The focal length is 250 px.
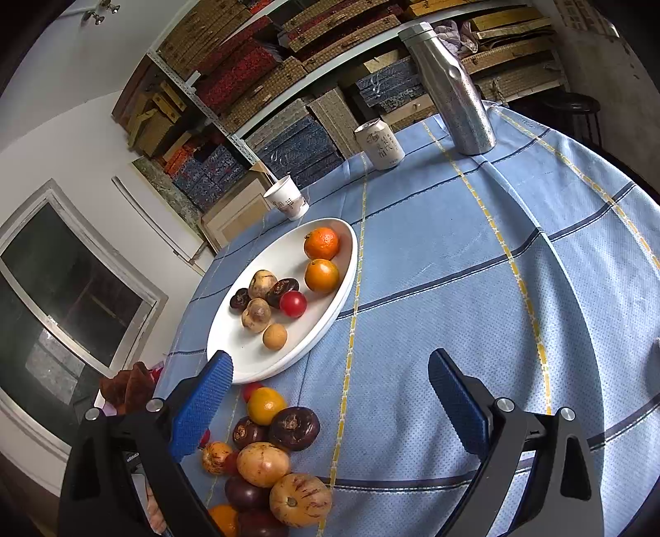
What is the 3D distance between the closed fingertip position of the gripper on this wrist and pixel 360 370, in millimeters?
88

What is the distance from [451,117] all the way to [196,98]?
54.93 inches

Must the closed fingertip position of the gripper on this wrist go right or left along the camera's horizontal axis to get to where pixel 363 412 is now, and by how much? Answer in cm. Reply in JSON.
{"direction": "right", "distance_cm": 2.3}

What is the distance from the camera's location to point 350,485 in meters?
0.14

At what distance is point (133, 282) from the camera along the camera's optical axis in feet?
3.88

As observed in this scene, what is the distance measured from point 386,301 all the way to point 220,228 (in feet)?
4.99

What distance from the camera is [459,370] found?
86 millimetres

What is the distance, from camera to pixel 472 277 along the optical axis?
0.19 m

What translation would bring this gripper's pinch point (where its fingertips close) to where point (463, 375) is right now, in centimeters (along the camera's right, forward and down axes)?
(4.9, -4.7, -0.1)

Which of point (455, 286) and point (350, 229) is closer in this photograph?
point (455, 286)

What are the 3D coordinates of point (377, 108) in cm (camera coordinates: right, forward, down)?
(22.8, 103.7, -86.0)

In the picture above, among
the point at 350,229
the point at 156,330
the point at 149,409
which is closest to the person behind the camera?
the point at 149,409

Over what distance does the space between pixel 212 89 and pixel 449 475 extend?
1.49m

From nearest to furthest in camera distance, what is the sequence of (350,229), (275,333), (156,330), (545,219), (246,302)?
(545,219) < (275,333) < (350,229) < (246,302) < (156,330)

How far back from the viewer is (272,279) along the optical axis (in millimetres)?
341

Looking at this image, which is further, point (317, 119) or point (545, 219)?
point (317, 119)

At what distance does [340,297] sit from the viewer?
0.740 ft

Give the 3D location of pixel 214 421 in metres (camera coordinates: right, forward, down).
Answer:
(-0.153, 0.270, 0.182)

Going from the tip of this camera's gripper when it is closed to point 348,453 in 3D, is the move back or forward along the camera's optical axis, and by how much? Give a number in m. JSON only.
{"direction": "forward", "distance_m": 0.030}

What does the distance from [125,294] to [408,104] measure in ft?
6.10

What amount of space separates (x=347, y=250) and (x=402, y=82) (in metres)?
1.14

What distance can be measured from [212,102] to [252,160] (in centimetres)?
43.3

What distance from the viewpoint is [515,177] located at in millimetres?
221

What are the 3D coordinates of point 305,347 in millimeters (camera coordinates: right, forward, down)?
(-23, 214, 57)

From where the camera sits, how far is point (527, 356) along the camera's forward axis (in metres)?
0.12

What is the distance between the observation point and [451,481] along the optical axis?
0.342 feet

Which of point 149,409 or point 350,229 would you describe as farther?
point 350,229
